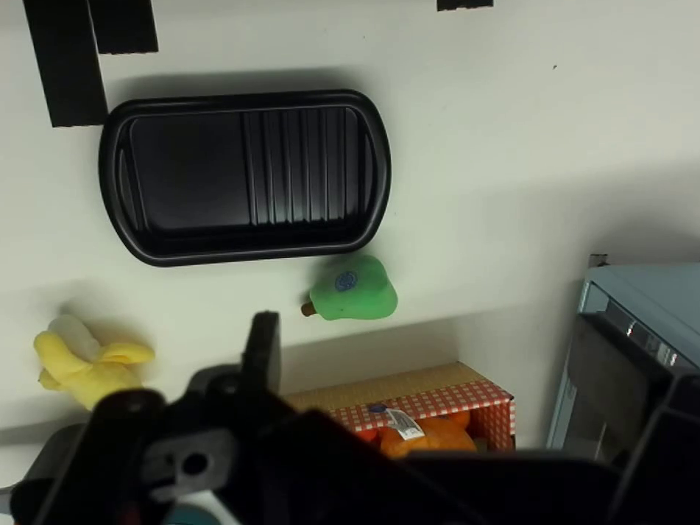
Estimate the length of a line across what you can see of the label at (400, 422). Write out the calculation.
Actual span ≈ 3.9 cm
Opposite edges: (386, 409), (417, 437)
Span in the image = √((417 − 386)² + (437 − 409)²) = 42 px
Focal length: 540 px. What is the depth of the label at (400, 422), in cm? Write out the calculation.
Depth = focal length × actual span ÷ span in the image = 540 × 3.9 ÷ 42 = 50.1 cm
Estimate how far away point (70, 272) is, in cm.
52.8
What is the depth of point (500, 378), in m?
0.646
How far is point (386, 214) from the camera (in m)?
0.540
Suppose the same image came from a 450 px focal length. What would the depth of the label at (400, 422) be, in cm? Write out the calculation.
Depth = focal length × actual span ÷ span in the image = 450 × 3.9 ÷ 42 = 41.8 cm
